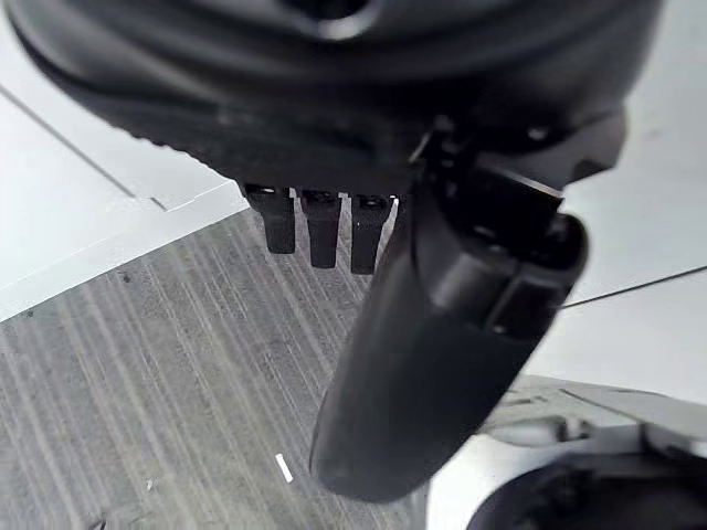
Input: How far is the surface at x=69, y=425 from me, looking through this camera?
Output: It's about 0.576m away.
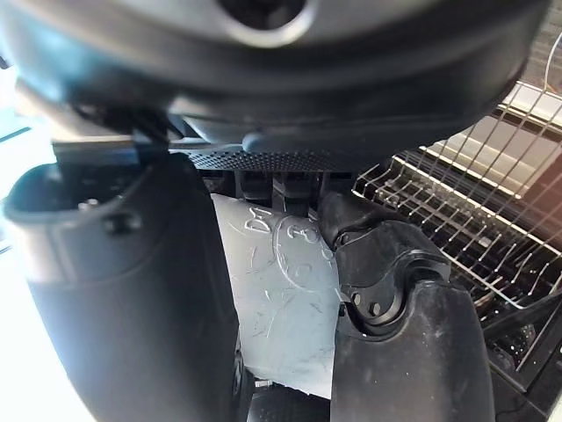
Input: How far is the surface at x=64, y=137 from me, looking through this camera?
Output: It's about 0.050m away.
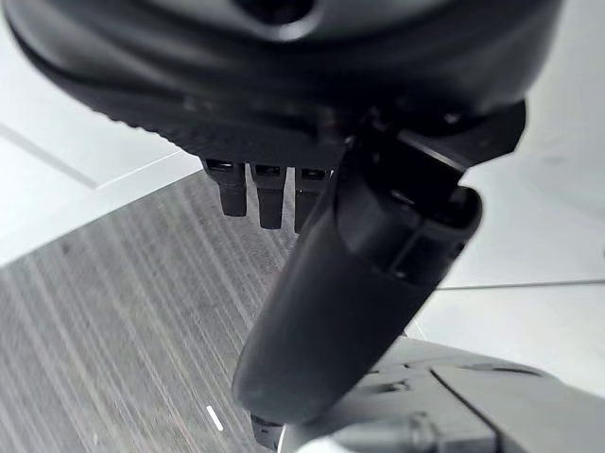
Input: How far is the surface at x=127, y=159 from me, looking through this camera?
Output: It's about 0.500m away.
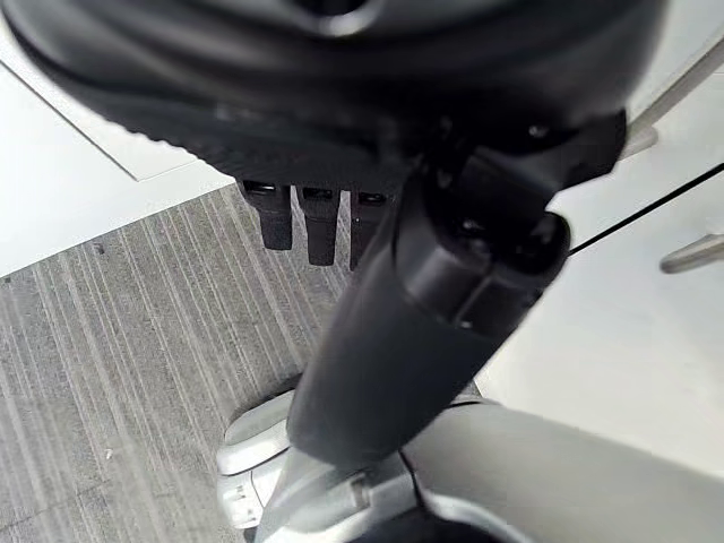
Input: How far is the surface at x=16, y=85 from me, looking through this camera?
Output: It's about 0.367m away.
